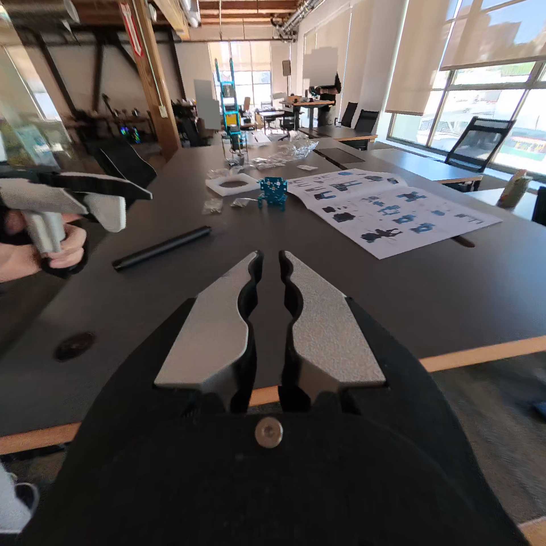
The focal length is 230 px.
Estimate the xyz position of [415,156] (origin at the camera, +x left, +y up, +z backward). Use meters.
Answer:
(-1.508, 1.231, -2.427)

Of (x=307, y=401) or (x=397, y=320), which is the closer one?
(x=307, y=401)

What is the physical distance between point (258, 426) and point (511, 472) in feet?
4.969

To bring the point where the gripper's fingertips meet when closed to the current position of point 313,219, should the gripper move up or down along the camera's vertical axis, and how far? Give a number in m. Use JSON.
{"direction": "up", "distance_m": 0.090}

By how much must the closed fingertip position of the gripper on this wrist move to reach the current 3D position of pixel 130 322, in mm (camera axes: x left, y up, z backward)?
(156, -68, -102)

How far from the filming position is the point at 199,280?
0.308 m

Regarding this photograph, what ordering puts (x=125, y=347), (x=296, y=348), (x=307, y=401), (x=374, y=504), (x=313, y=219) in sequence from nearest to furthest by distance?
(x=374, y=504), (x=296, y=348), (x=307, y=401), (x=125, y=347), (x=313, y=219)

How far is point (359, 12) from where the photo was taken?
4961 mm

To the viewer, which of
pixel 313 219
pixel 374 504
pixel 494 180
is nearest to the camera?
pixel 374 504

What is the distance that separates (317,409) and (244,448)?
0.020 meters

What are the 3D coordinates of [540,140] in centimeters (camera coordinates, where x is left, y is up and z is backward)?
(-308.5, 152.9, -264.5)

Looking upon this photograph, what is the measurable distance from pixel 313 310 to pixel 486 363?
1.778 meters

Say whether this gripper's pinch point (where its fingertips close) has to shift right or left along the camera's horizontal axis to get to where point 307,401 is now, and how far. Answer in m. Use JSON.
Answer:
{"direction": "right", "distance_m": 0.032}

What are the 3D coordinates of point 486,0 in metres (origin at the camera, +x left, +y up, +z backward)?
(-2.666, 3.406, -2.866)

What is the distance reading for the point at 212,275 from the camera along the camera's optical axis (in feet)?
1.040

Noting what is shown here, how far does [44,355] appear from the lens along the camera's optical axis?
22.3 centimetres

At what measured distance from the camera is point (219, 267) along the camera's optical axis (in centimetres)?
33.1

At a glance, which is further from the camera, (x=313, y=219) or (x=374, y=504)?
(x=313, y=219)

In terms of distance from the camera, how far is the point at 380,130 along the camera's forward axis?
16.287 ft

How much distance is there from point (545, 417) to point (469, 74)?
4.387m

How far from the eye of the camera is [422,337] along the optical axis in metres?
0.228

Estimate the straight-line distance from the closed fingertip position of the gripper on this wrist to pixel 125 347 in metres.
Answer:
0.187

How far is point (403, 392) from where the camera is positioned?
62 mm

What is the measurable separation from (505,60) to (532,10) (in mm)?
393

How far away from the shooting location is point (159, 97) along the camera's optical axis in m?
3.258

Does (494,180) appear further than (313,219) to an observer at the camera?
Yes

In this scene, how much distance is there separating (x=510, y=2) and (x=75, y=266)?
4.930 meters
